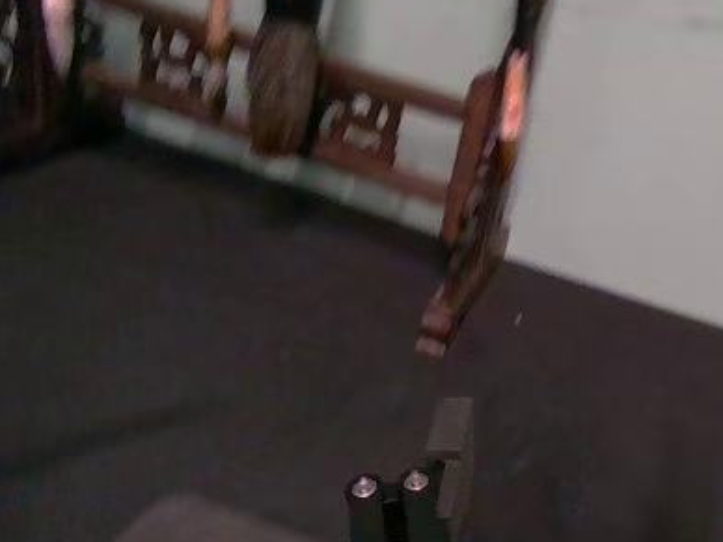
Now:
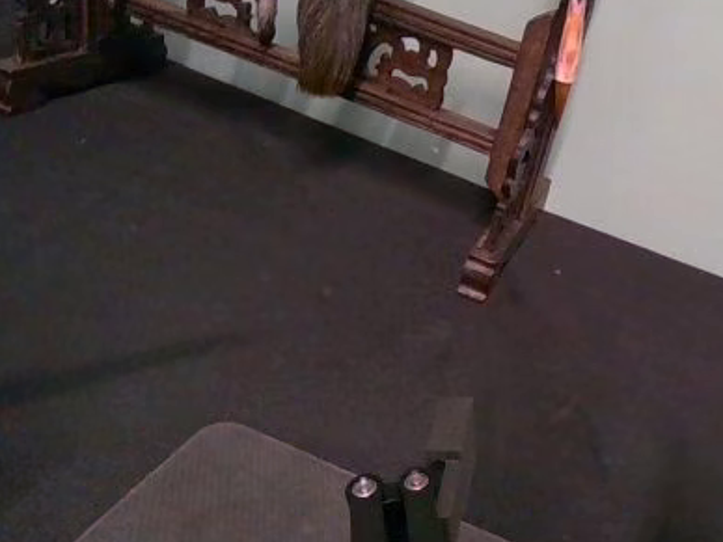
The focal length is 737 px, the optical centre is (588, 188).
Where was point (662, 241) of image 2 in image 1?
[622, 280]
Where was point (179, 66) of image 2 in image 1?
[136, 134]
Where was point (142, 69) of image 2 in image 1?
[98, 140]
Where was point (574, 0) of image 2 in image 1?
[515, 57]
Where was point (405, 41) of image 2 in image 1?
[355, 101]
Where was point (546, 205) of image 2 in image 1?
[506, 253]
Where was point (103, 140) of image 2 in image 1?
[59, 213]
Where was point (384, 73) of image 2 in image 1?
[337, 134]
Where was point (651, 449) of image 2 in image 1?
[609, 495]
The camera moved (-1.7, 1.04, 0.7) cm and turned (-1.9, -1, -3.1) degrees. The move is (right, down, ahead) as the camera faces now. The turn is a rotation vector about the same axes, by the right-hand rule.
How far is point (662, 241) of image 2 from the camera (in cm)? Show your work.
In image 1: (622, 280)
Lens distortion: small
With the camera's turn undone = (622, 280) rotated by (1.9, 1, 3.1) degrees = (630, 257)
Disparity in x = 630 - 662 = -32 px
Pixels from centre = 630 - 588 = 42 px
Depth = (focal length * move right - pixels from centre * move ahead) / disparity = (737 * (-1.7) - 42 * 0.7) / (-32) = (-1252.9 - 29.4) / (-32) = -1282.3 / (-32) = 40.1 cm
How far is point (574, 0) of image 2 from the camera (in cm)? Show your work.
In image 1: (515, 57)
Lens distortion: small
With the camera's turn undone = (515, 57) rotated by (1.9, 1, 3.1) degrees = (535, 28)
Disparity in x = 535 - 574 = -39 px
Pixels from centre = 535 - 588 = -53 px
Depth = (focal length * move right - pixels from centre * move ahead) / disparity = (737 * (-1.7) - (-53) * 0.7) / (-39) = (-1252.9 - (-37.1)) / (-39) = -1215.8 / (-39) = 31.2 cm
